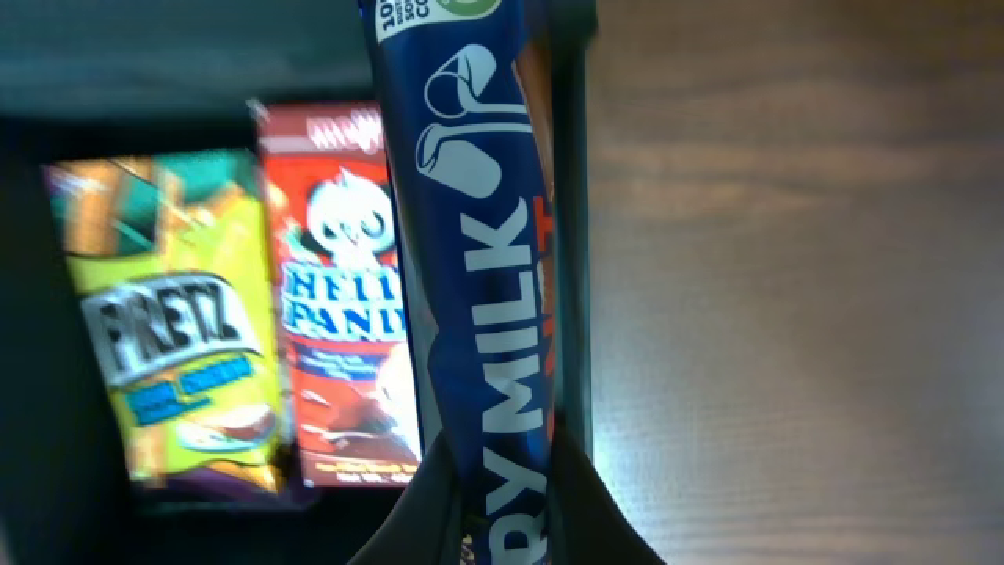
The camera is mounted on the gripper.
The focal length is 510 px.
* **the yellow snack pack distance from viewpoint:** 18.3 centimetres
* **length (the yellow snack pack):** 13.1 centimetres
